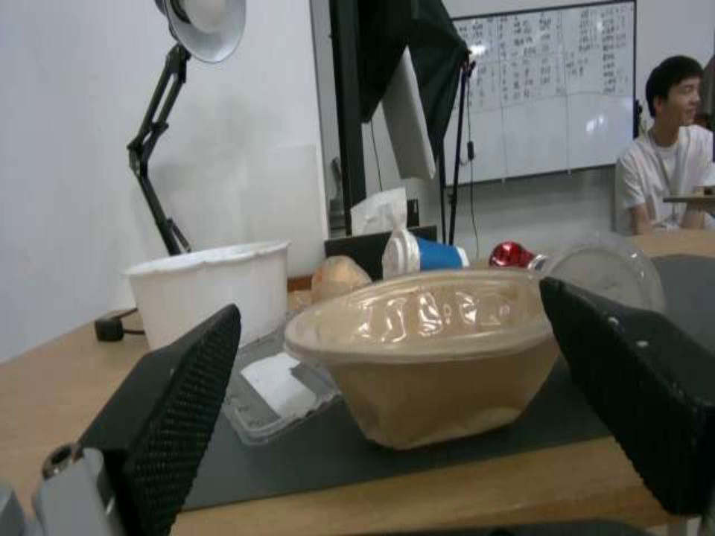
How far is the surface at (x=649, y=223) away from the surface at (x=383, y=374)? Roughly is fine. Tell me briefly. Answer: Looks like 228 centimetres.
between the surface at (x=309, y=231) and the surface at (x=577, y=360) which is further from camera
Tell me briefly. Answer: The surface at (x=309, y=231), I'd say.
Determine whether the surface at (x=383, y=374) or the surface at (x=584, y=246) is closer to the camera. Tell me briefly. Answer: The surface at (x=383, y=374) is closer to the camera.
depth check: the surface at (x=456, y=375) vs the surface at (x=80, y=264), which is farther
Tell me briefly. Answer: It would be the surface at (x=80, y=264).
